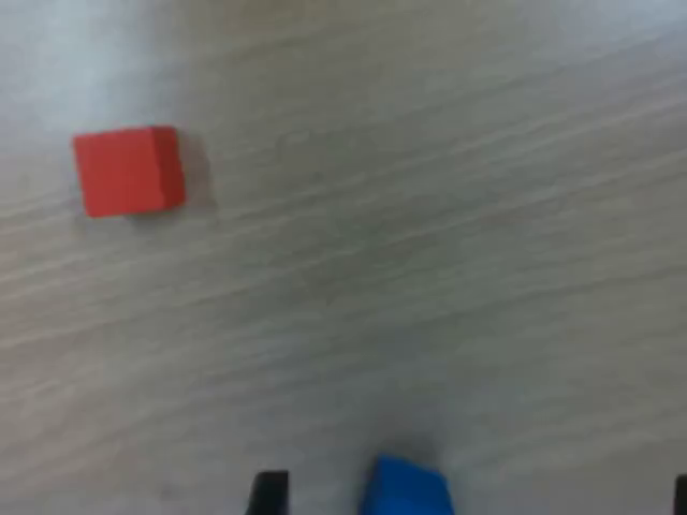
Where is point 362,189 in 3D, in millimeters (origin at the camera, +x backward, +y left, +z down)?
(-227, -7, -24)

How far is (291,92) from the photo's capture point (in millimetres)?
223

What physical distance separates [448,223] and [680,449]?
11.6 cm

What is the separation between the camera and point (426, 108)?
0.732 ft

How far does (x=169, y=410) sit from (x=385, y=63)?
14.4cm

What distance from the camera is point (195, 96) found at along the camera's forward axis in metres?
0.224

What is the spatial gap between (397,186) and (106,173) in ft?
0.309

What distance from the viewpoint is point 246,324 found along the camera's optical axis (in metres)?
0.233

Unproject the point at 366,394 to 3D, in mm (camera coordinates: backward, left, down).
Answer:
(-236, -9, 49)

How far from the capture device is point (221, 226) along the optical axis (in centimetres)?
22.9

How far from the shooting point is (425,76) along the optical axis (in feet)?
0.728

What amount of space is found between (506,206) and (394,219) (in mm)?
39

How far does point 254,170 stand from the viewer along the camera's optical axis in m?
0.226

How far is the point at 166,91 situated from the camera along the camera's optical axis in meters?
0.223

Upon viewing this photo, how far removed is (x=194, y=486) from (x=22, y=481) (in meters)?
0.063

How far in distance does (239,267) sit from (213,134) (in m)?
0.047

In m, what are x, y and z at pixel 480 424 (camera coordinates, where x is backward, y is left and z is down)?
(-0.237, -0.049, 0.059)

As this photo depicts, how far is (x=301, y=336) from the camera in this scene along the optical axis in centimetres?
23.4
